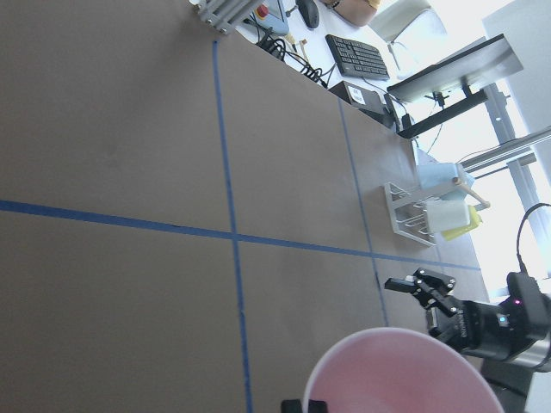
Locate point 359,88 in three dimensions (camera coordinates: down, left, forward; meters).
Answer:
(-0.365, -0.253, 1.212)

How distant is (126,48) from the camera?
0.53 metres

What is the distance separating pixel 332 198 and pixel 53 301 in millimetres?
551

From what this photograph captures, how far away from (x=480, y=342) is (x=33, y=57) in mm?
607

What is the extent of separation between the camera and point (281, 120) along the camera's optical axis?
2.479 feet

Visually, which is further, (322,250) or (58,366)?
(322,250)

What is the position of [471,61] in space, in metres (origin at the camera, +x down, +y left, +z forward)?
(-0.410, -0.543, 1.110)

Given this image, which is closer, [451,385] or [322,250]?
[451,385]

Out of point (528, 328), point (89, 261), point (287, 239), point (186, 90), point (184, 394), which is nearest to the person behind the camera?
point (89, 261)

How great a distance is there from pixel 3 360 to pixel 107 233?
146mm

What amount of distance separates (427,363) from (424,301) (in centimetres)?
30.5

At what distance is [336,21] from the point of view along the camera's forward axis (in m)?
1.44

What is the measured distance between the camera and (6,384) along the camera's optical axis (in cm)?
31.6

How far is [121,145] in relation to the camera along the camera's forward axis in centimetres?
47.1

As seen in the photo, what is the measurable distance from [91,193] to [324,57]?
100.8cm

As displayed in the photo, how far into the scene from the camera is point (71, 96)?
443 millimetres

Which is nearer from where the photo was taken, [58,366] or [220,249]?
[58,366]

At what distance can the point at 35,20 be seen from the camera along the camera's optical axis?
0.44m

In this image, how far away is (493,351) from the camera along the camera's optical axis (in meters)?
0.49

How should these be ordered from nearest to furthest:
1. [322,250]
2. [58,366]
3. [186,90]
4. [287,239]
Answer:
[58,366], [186,90], [287,239], [322,250]

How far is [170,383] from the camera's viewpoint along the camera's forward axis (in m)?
0.42

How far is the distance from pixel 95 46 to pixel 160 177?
179 millimetres

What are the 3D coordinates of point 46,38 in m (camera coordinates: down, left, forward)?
(-0.190, 0.256, 0.444)
